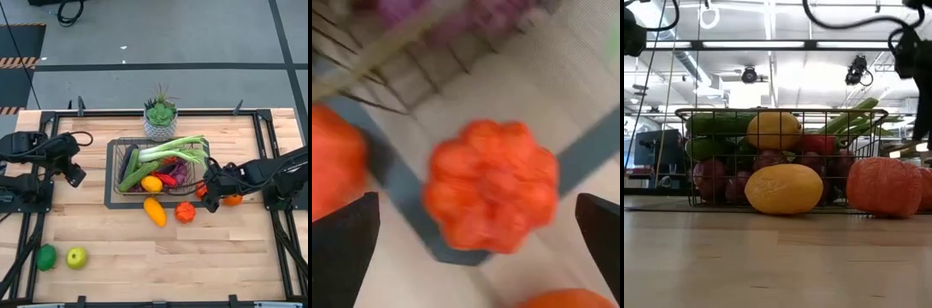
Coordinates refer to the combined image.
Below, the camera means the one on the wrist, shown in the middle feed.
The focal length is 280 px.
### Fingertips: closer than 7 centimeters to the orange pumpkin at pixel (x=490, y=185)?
yes

